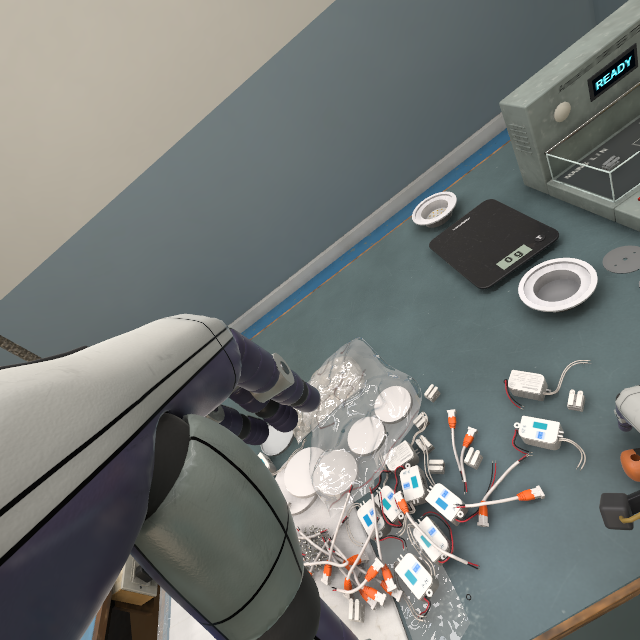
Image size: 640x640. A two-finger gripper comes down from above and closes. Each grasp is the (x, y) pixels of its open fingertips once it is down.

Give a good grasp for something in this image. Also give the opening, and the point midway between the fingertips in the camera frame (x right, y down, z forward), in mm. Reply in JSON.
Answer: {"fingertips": [[554, 396], [601, 408]], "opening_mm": 56, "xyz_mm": [348, 111, 533]}

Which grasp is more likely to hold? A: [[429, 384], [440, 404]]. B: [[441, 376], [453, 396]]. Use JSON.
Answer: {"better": "A", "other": "misses"}

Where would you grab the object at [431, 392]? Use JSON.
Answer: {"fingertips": [[424, 404], [440, 384]]}

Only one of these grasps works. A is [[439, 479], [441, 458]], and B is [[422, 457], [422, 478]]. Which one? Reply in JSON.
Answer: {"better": "A", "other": "misses"}

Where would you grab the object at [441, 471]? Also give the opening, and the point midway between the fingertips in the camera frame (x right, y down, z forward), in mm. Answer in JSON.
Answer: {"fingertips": [[437, 455], [438, 481]], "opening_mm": 38, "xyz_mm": [175, 221, 585]}

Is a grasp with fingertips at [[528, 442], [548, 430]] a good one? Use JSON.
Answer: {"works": false, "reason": "too_narrow"}

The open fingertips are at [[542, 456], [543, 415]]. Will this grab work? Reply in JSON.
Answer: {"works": true}

